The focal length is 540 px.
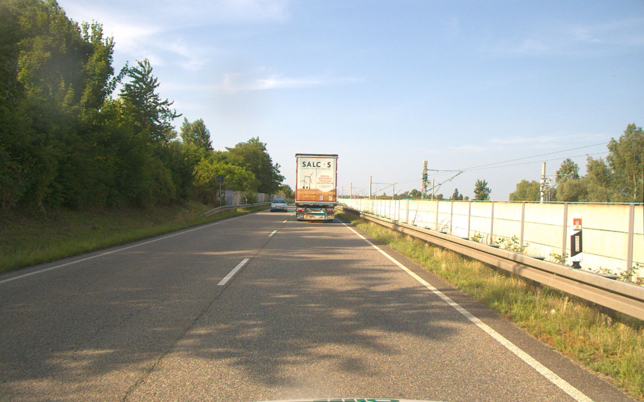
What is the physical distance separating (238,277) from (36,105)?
1700cm

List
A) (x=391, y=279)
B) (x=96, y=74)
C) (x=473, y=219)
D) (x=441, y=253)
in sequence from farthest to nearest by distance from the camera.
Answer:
(x=473, y=219), (x=96, y=74), (x=441, y=253), (x=391, y=279)

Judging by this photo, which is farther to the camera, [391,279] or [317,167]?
[317,167]

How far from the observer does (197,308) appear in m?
7.46

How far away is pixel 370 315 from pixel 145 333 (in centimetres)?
286

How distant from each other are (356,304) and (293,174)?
24748 millimetres

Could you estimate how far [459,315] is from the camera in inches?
286

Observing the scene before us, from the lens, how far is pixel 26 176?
19424 millimetres

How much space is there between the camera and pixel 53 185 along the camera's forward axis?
22048 millimetres

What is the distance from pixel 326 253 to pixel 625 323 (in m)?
9.45

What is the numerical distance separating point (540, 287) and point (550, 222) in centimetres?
2024

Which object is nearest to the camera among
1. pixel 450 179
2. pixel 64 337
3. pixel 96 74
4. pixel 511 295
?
pixel 64 337

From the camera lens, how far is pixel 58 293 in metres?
8.41

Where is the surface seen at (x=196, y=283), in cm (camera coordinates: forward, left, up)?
(952, 231, -144)

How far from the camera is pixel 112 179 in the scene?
27.4 meters

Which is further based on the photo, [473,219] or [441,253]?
[473,219]

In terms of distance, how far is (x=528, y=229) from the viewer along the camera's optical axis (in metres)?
29.6

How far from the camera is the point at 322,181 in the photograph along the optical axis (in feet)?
106

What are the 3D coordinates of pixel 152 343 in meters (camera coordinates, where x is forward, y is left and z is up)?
(5.66, 1.83, -1.46)

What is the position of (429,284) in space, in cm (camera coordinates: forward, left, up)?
(988, -187, -151)

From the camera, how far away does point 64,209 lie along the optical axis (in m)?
23.3

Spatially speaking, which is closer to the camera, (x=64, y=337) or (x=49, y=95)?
(x=64, y=337)

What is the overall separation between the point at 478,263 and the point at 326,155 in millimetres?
22189
